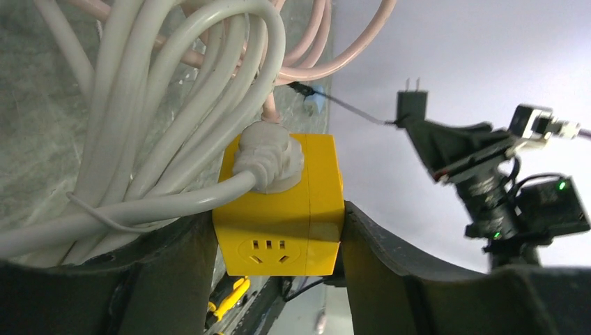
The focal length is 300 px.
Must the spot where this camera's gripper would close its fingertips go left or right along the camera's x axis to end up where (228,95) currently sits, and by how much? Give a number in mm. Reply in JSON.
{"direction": "left", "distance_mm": 19}

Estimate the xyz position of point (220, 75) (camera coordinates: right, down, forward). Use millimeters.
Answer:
(-27, -34, 111)

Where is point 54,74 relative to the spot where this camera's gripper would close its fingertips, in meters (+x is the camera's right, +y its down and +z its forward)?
(-0.136, -0.074, 0.027)

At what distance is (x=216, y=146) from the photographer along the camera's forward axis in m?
0.11

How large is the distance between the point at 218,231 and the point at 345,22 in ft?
2.38

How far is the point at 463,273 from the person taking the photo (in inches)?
2.27

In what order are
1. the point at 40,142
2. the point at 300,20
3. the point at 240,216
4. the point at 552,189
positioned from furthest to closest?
the point at 300,20 → the point at 552,189 → the point at 40,142 → the point at 240,216

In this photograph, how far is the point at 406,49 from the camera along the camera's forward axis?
0.70 meters

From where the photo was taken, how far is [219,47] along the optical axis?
0.11 metres

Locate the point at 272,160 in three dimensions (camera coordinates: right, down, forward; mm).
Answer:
(-9, -4, 118)

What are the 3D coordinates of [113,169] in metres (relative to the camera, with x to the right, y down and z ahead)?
(-0.058, 0.000, 0.095)

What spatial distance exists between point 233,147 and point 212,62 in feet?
0.13

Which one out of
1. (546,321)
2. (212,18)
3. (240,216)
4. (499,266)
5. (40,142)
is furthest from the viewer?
(499,266)

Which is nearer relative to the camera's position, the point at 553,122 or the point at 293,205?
the point at 293,205

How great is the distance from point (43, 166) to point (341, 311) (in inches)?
49.34

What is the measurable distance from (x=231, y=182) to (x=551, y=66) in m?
0.77

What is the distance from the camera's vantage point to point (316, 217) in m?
0.13

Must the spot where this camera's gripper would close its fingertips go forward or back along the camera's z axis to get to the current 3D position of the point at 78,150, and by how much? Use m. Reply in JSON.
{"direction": "forward", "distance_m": 0.046}

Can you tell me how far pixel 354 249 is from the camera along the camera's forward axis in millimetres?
113

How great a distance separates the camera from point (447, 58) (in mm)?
675

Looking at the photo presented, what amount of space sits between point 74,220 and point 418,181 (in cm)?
81.5

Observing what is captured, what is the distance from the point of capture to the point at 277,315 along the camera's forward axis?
61.7 centimetres

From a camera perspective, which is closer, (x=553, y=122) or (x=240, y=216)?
(x=240, y=216)

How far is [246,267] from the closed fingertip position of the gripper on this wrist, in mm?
38

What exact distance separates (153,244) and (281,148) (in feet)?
0.20

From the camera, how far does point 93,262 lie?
73 mm

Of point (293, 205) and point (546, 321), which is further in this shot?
point (293, 205)
